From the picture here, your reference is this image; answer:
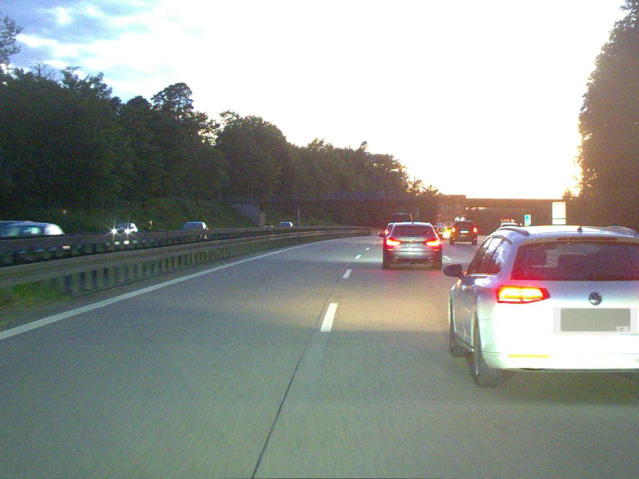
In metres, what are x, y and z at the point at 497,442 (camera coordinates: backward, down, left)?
(-9.28, 1.37, -1.20)

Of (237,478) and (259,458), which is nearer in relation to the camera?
(237,478)

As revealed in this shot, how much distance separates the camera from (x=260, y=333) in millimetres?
17745

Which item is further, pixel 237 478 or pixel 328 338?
pixel 328 338

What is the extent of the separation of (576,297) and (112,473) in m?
3.76

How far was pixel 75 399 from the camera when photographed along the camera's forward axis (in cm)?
1139

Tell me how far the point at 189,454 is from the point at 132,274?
24947mm

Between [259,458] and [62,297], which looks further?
[62,297]

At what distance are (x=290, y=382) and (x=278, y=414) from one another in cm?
216

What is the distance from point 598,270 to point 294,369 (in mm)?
4346

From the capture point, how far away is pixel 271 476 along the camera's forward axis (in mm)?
8037

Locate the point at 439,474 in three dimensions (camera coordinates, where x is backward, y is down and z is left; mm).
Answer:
(-8097, 1381, -708)

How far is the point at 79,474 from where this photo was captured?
318 inches

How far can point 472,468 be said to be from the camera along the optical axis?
324 inches

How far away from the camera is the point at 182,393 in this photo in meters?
11.7

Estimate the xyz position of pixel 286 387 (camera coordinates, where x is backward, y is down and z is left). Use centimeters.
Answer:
(-1217, 131, 29)

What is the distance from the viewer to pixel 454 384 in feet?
41.1

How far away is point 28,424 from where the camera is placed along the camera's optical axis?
1005 centimetres

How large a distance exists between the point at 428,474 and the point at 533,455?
1.05 m

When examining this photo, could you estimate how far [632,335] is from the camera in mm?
9879

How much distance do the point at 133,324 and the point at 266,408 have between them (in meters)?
8.47

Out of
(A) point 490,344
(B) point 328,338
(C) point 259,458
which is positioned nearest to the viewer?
(C) point 259,458

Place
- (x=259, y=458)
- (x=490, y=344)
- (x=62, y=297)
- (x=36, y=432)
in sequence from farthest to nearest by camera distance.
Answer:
(x=62, y=297)
(x=490, y=344)
(x=36, y=432)
(x=259, y=458)
